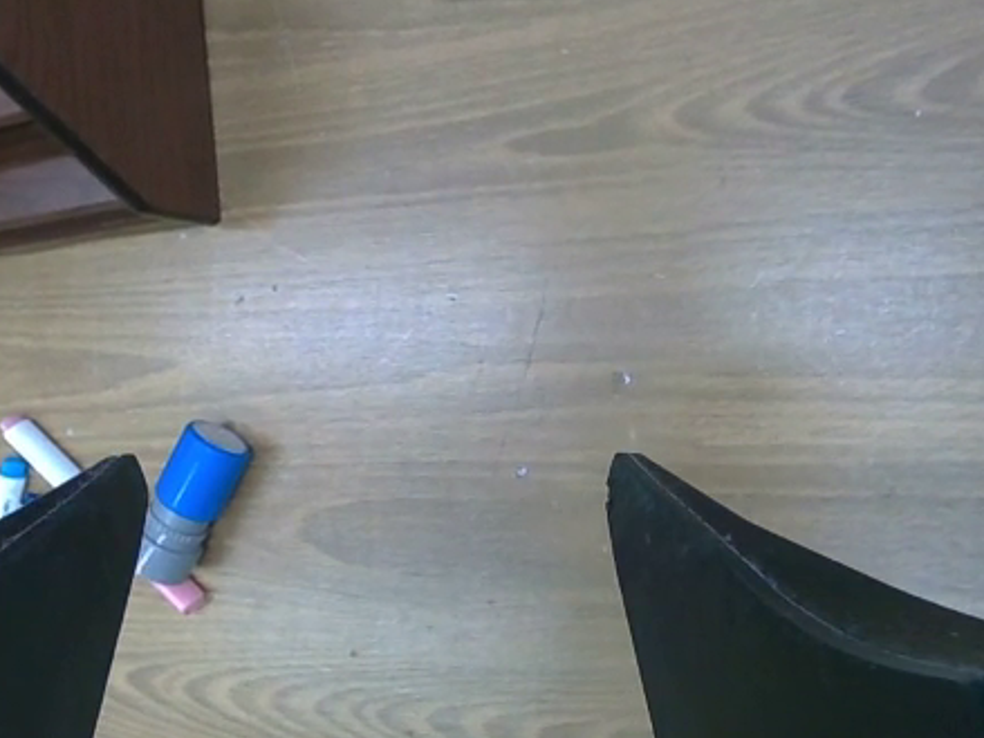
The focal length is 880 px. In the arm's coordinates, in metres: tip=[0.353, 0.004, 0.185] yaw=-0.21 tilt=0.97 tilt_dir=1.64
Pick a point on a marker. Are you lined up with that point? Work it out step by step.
Marker: at (30, 443)
Where the gripper would land, going straight down: (575, 432)
Error right in the picture ≈ -0.238 m
Error up in the picture ≈ -0.005 m
Picture right, in the arm's axes = (cos(yaw), sin(yaw)) = (cos(-0.21), sin(-0.21)) = (0.978, -0.208)
Picture up, in the arm's axes = (-sin(yaw), cos(yaw)) = (0.208, 0.978)
Move = error right × picture right + error up × picture up = -0.238 × (0.978, -0.208) + (-0.005) × (0.208, 0.978) = (-0.234, 0.045) m
Target = tip + move = (0.353, 0.004) + (-0.234, 0.045) = (0.119, 0.049) m
Length of the move = √((-0.234)² + 0.045²) = 0.238 m
Lined up (within 0.02 m)? 0.238 ≥ 0.02, so no
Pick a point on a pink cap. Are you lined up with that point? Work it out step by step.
Pink cap: at (184, 595)
Where the gripper would land, going straight down: (575, 432)
Error right in the picture ≈ -0.159 m
Error up in the picture ≈ -0.067 m
Picture right, in the arm's axes = (cos(yaw), sin(yaw)) = (cos(-0.21), sin(-0.21)) = (0.978, -0.208)
Picture up, in the arm's axes = (-sin(yaw), cos(yaw)) = (0.208, 0.978)
Move = error right × picture right + error up × picture up = -0.159 × (0.978, -0.208) + (-0.067) × (0.208, 0.978) = (-0.169, -0.032) m
Target = tip + move = (0.353, 0.004) + (-0.169, -0.032) = (0.184, -0.028) m
Length of the move = √((-0.169)² + (-0.032)²) = 0.172 m
Lined up (within 0.02 m)? 0.172 ≥ 0.02, so no
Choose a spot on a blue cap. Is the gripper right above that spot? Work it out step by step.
Blue cap: at (209, 460)
Where the gripper would land, going straight down: (575, 432)
Error right in the picture ≈ -0.134 m
Error up in the picture ≈ -0.010 m
Picture right, in the arm's axes = (cos(yaw), sin(yaw)) = (cos(-0.21), sin(-0.21)) = (0.978, -0.208)
Picture up, in the arm's axes = (-sin(yaw), cos(yaw)) = (0.208, 0.978)
Move = error right × picture right + error up × picture up = -0.134 × (0.978, -0.208) + (-0.010) × (0.208, 0.978) = (-0.133, 0.018) m
Target = tip + move = (0.353, 0.004) + (-0.133, 0.018) = (0.220, 0.022) m
Length of the move = √((-0.133)² + 0.018²) = 0.134 m
Lined up (within 0.02 m)? 0.134 ≥ 0.02, so no
